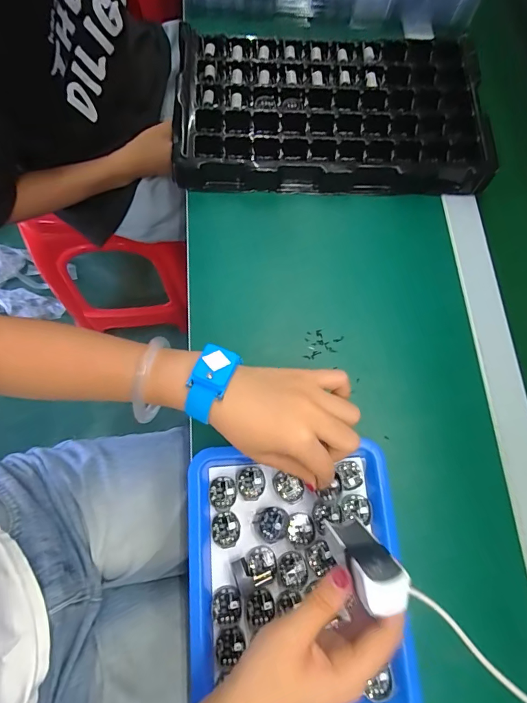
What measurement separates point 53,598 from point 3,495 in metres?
0.12

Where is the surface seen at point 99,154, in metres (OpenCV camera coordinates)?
(-0.231, -0.278, 0.563)

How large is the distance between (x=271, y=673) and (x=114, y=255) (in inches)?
42.54

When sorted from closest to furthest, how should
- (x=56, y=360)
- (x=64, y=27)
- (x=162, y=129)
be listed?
(x=56, y=360) → (x=64, y=27) → (x=162, y=129)

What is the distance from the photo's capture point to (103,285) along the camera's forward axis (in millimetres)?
1172

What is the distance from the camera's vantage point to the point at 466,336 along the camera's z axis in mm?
419

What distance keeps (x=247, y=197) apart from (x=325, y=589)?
39.2 cm

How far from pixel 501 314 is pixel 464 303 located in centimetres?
4.2

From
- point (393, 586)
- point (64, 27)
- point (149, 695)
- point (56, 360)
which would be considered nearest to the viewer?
point (393, 586)

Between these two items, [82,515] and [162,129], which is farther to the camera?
[162,129]

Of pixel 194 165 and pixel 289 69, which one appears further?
pixel 289 69

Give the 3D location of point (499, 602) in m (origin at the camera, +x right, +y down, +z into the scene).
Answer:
(0.209, 0.222, 0.353)

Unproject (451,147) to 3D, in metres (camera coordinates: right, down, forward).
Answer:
(0.214, -0.232, 0.454)

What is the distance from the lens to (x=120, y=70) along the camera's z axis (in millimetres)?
529

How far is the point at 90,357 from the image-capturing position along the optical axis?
11.84 inches

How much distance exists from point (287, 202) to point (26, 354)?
0.31m

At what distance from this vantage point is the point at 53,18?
41.8 cm

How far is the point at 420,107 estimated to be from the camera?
469 millimetres

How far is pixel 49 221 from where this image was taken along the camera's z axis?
27.80 inches

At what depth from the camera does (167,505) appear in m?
0.47

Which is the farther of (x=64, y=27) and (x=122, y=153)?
(x=122, y=153)

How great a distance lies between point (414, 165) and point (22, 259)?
3.628 feet

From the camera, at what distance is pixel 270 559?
0.34 metres
